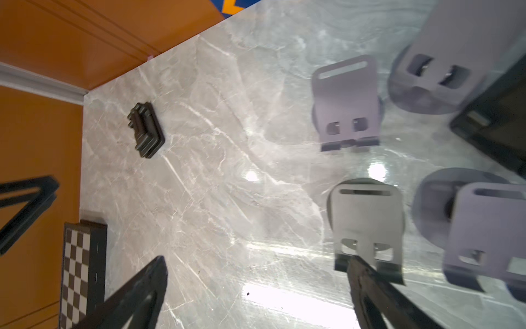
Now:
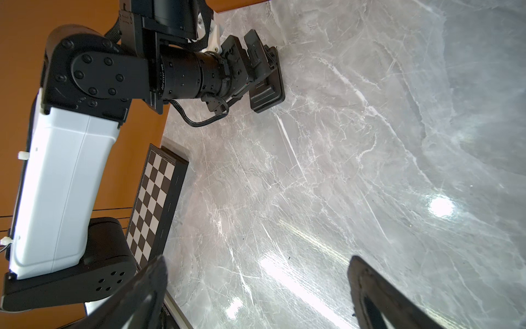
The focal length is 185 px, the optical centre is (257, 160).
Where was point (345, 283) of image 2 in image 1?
[236, 271]
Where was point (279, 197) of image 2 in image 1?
[180, 223]
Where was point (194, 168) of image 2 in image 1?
[113, 228]
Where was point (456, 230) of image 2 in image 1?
[279, 196]
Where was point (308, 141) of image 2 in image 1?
[187, 167]
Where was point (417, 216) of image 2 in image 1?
[259, 196]
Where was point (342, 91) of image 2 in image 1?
[198, 122]
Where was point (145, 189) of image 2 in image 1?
[68, 272]
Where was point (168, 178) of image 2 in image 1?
[87, 248]
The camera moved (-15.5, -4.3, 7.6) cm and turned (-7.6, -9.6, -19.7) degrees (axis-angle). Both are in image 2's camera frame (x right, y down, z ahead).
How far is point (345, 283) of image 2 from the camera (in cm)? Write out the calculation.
Match in image 1: (236, 271)
Lens distortion: small, but non-square pixels can throw off triangulation
Depth ≈ 26.0 cm
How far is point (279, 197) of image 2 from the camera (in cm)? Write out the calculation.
Match in image 1: (180, 223)
Lens distortion: small
Corrected for the turn = (180, 223) rotated by (7.6, 9.6, 19.7) degrees = (204, 172)
Parallax in x = 204 - 279 = -75 px
Pixels from centre = 204 - 257 = -53 px
Depth = (focal length × move right - pixels from centre × move ahead) / parallax = (185 × (-15.5) - (-53) × 7.6) / (-75) = (-2867.5 - (-402.8)) / (-75) = -2464.7 / (-75) = 32.9 cm
